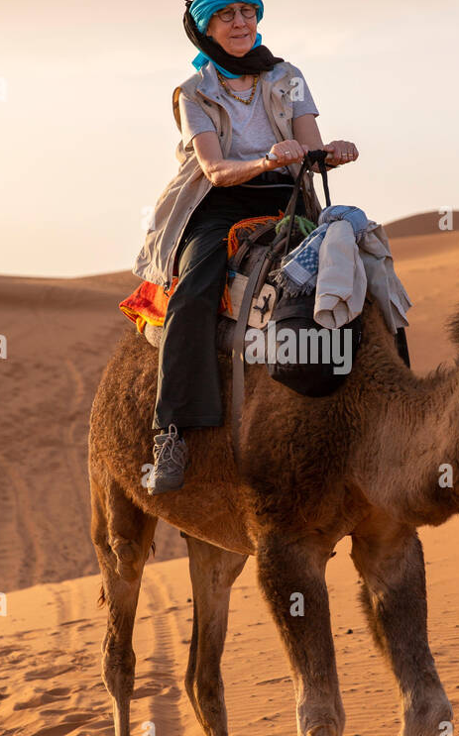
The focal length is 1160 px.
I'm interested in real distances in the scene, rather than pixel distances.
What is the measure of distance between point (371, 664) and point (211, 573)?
10.7ft

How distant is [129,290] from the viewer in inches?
1565

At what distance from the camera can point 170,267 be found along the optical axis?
18.5ft

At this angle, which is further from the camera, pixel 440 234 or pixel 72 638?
pixel 440 234

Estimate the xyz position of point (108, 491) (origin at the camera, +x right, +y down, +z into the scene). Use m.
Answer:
(-0.69, 0.71, 6.71)

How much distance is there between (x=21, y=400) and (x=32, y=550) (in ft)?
25.6

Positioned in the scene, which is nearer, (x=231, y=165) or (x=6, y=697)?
(x=231, y=165)

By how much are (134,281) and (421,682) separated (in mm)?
38911

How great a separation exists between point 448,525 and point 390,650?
9713 millimetres

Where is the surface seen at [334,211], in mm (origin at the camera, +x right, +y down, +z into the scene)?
(459, -684, 5057)

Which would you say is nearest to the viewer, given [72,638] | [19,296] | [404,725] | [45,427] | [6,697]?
[404,725]

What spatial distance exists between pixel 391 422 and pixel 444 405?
0.29 meters

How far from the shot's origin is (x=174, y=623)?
11.7 meters

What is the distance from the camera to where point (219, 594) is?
257 inches

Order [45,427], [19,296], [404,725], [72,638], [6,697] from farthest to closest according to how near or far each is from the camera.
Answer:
1. [19,296]
2. [45,427]
3. [72,638]
4. [6,697]
5. [404,725]

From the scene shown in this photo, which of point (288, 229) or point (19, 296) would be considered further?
point (19, 296)

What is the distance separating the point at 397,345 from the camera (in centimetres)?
519

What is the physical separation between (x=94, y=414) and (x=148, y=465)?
884mm

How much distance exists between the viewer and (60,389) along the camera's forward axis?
26645mm

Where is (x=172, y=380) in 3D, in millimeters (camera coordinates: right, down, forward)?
(-258, 58, 5251)

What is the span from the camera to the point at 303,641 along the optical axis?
4.81m

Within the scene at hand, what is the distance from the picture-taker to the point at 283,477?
4.85 m

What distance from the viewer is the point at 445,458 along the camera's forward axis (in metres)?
4.37
